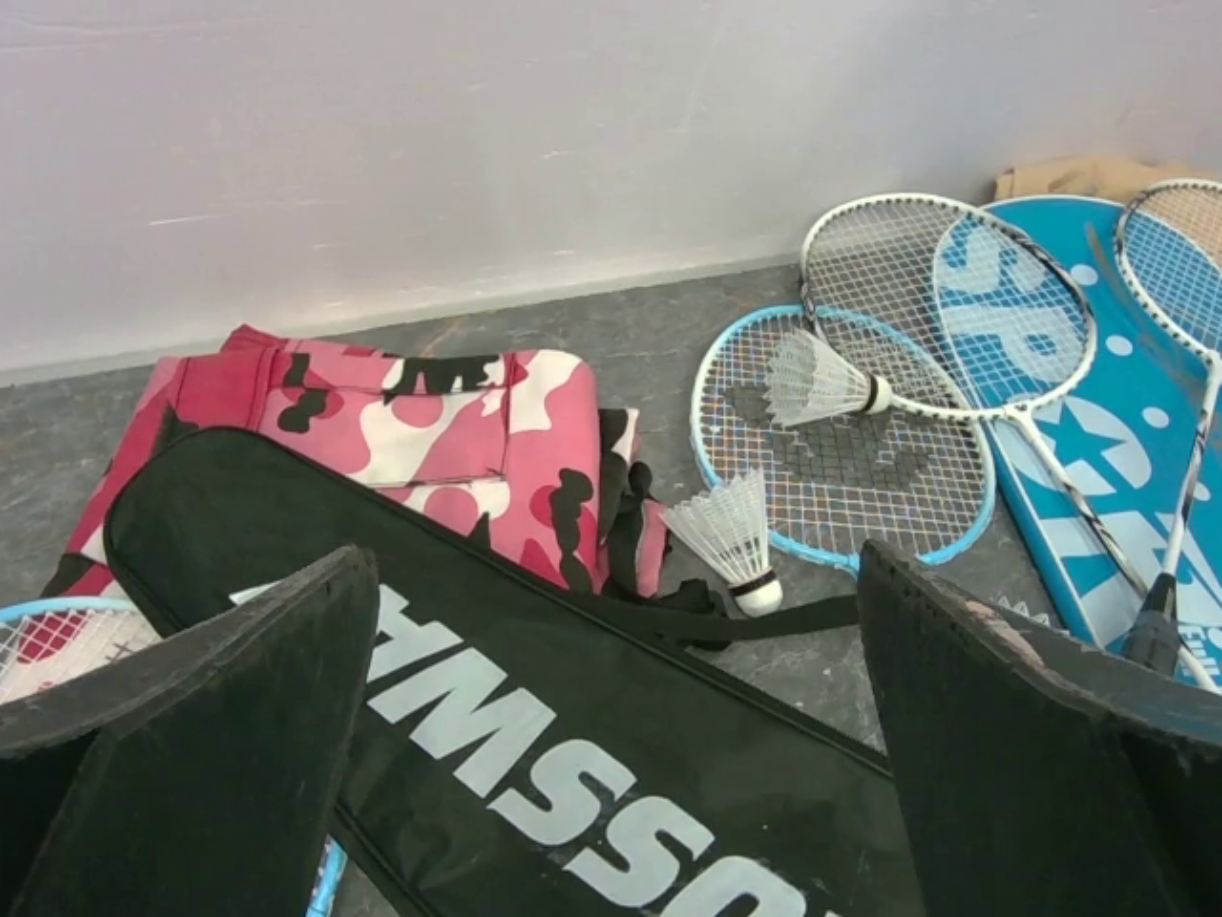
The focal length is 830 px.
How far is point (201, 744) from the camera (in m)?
0.086
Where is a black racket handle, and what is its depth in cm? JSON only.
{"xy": [1150, 631], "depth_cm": 42.3}
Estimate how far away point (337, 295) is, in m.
0.596
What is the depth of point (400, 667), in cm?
38.4
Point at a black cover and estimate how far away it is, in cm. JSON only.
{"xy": [699, 803], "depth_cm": 36.8}
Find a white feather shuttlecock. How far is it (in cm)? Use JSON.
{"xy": [818, 390], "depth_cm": 51.1}
